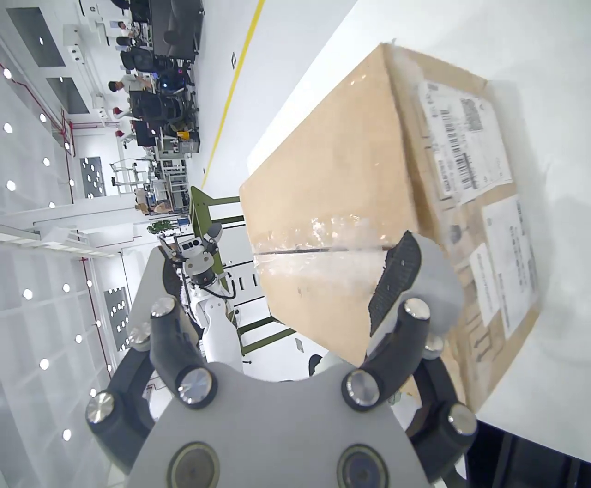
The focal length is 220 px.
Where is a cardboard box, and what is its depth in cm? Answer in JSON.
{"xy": [403, 148], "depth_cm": 12.0}
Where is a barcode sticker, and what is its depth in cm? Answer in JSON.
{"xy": [467, 143], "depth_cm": 14.5}
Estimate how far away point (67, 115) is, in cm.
503.9
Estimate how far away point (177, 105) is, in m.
3.59
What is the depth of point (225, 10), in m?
2.07
